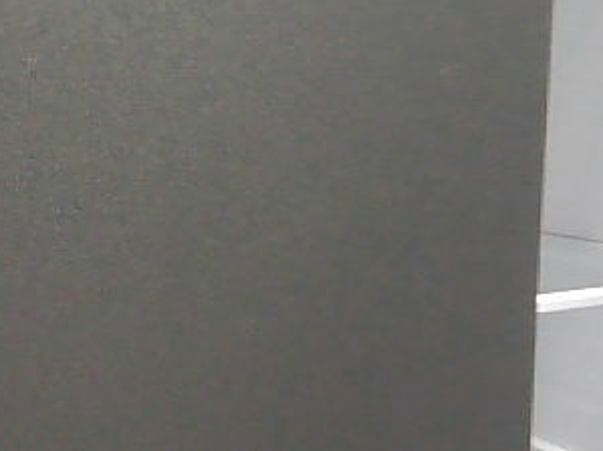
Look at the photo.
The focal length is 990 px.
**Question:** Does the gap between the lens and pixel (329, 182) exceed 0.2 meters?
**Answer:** Yes

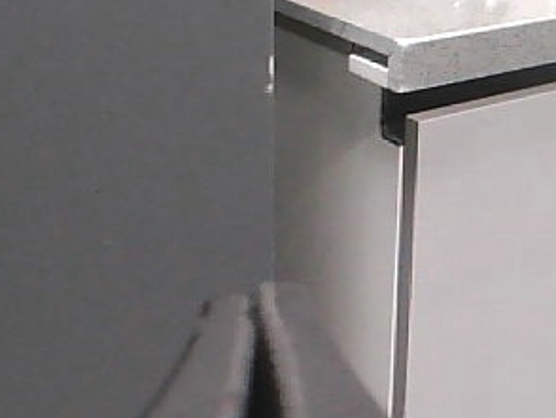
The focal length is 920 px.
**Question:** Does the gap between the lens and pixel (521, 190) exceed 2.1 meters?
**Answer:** No

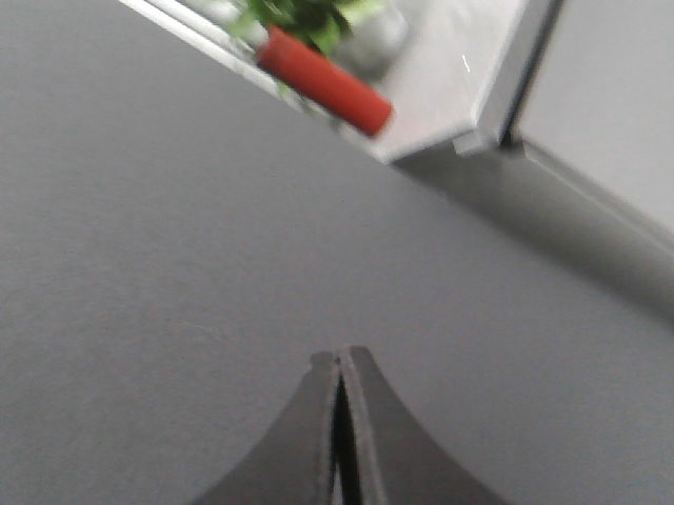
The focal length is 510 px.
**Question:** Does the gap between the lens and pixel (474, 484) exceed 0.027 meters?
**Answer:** Yes

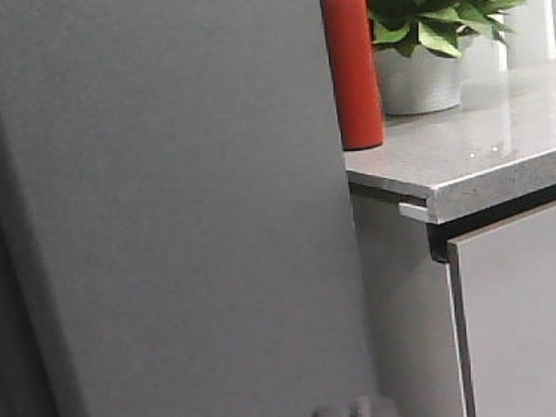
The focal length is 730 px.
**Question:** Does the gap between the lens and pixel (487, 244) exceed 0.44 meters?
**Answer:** Yes

